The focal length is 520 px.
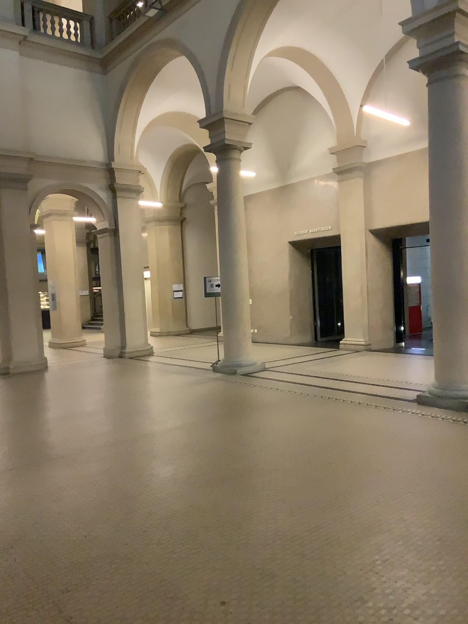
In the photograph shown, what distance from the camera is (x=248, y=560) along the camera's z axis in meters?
2.95

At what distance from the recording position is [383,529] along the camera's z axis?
3.23 meters

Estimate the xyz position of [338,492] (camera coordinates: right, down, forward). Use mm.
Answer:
(780, 1380, 3811)

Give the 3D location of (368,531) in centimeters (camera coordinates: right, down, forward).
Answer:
(84, 141, 321)

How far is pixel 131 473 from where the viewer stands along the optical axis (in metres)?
4.39

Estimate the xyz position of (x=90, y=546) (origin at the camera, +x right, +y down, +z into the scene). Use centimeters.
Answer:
(-88, 149, 319)

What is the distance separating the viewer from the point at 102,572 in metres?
2.89

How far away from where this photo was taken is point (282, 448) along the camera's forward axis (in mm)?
4828

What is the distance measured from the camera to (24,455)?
4.87m

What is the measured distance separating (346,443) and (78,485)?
7.93 feet

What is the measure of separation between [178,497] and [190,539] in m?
0.66

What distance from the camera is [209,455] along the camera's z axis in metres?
4.75

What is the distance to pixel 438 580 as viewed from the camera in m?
2.68

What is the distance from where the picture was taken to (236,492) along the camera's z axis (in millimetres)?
3904
